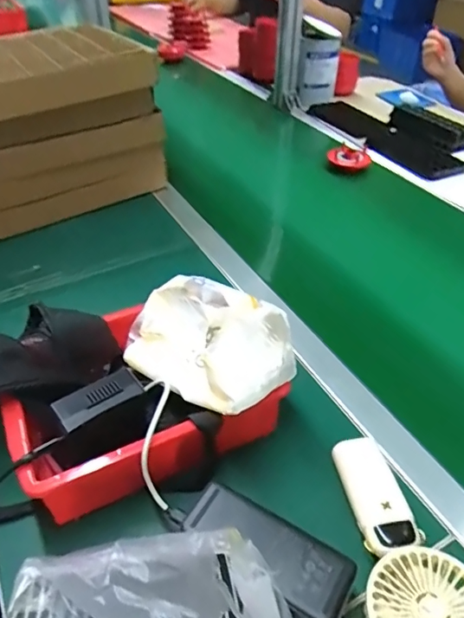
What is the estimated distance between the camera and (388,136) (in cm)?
112.2

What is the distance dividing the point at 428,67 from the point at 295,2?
1.615ft

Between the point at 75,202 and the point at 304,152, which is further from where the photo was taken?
the point at 304,152

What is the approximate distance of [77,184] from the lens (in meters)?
0.802

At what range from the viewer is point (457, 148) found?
1067 millimetres

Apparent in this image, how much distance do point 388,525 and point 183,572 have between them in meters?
0.172

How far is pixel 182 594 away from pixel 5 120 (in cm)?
63.4

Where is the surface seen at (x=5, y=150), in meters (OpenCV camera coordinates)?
(-0.318, -0.223, 0.691)

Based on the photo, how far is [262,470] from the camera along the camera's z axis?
45.9cm

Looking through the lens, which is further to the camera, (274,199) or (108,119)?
(274,199)

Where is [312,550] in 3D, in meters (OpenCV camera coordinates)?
(0.059, 0.177, 0.361)

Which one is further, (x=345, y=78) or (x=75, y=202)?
(x=345, y=78)

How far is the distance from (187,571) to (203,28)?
2.058 m

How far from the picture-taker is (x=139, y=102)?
813 mm

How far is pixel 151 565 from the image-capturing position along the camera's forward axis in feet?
1.105

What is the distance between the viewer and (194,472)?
446 millimetres

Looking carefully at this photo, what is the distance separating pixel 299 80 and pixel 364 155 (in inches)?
17.07

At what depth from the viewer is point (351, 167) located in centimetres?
100.7

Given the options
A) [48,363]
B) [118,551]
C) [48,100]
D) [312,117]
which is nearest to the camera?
[118,551]

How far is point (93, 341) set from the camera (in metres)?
0.502

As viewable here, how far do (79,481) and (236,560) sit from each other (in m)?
0.151

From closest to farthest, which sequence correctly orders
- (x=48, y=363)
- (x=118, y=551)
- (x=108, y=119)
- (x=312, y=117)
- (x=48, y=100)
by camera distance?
(x=118, y=551) → (x=48, y=363) → (x=48, y=100) → (x=108, y=119) → (x=312, y=117)

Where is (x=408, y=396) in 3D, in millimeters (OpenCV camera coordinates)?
(520, 259, 1453)
